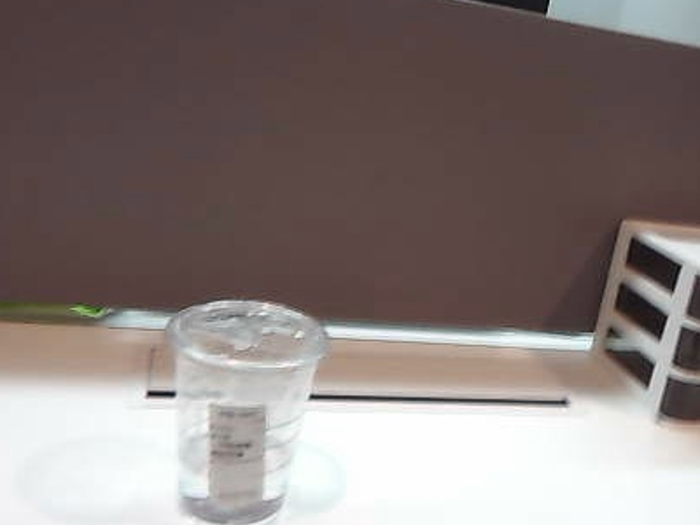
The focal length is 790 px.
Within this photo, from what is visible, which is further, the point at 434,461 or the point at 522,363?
the point at 522,363

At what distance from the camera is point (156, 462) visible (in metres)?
0.552

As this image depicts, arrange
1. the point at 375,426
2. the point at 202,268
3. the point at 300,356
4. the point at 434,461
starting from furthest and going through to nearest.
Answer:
1. the point at 202,268
2. the point at 375,426
3. the point at 434,461
4. the point at 300,356

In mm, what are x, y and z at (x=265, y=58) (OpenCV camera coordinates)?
(-71, -172, 686)

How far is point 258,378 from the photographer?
45.0 centimetres

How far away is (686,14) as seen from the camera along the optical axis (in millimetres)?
3768

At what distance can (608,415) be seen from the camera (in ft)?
2.324

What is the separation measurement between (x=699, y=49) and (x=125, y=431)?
24.24 inches

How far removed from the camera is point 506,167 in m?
0.757

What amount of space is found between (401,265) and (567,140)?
0.203 meters

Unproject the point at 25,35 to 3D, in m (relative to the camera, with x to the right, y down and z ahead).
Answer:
(-0.249, -0.176, 0.653)

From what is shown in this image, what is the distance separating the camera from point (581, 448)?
0.643 metres

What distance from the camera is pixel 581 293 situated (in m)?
0.823

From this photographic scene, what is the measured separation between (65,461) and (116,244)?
9.20 inches

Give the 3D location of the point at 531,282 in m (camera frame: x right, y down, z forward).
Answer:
(0.187, 0.021, 0.809)

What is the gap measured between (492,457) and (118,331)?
0.355 m

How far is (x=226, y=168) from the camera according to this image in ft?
2.350

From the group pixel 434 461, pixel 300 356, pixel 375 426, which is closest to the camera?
pixel 300 356

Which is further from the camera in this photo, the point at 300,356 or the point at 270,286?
the point at 270,286

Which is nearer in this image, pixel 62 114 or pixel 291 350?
pixel 291 350

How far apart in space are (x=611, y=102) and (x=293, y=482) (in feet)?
1.536

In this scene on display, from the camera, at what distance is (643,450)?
65.3 centimetres

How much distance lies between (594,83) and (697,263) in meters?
0.200
